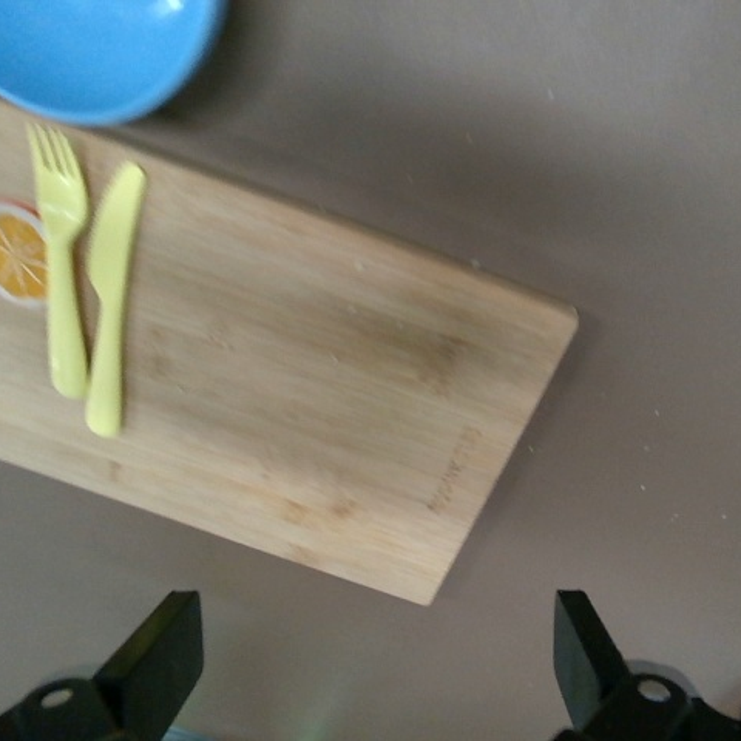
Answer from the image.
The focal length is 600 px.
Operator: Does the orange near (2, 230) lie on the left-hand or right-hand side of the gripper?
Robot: left
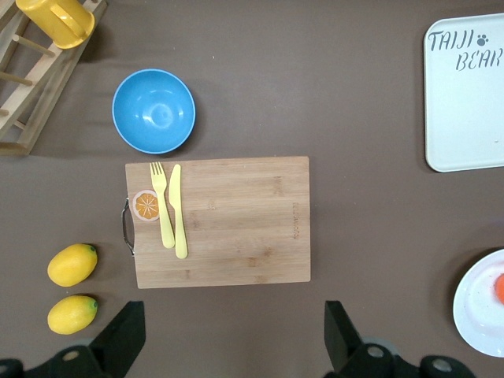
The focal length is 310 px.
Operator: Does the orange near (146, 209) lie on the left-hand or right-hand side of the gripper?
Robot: left
